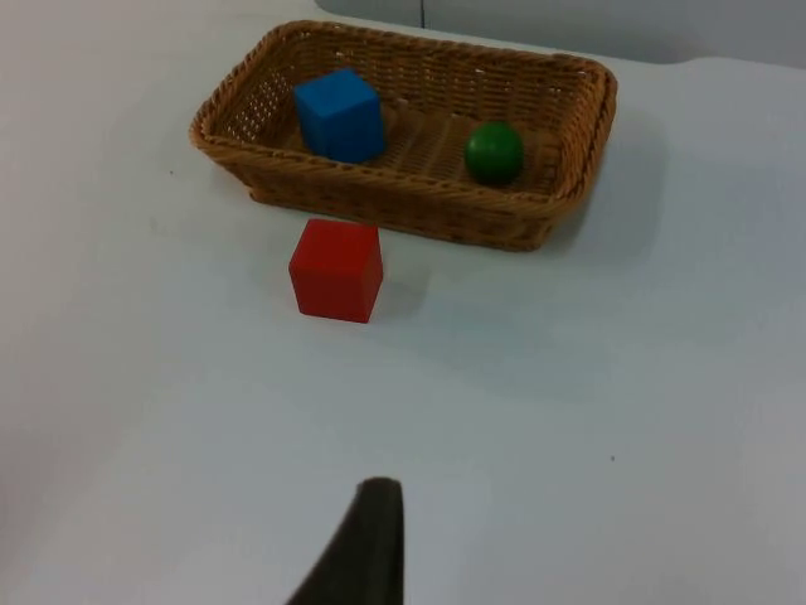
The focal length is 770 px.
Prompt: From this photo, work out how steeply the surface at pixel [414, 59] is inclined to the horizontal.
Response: around 72°

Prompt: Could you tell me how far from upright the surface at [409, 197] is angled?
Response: around 26°

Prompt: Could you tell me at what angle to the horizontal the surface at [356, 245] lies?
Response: around 1°

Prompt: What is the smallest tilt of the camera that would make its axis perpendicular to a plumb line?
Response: around 48°

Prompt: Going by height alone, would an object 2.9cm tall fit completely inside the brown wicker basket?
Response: yes

